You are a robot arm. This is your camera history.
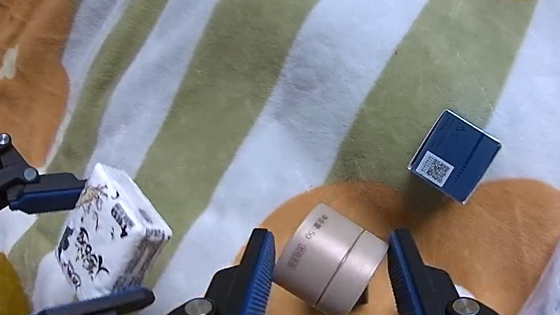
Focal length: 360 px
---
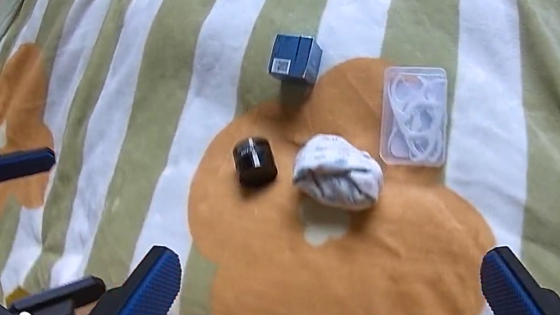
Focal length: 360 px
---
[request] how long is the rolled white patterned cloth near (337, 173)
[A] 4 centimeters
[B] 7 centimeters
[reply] B
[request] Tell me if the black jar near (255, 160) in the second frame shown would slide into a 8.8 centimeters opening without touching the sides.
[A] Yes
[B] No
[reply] A
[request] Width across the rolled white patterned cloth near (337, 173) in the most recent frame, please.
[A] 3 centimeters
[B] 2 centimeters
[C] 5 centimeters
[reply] C
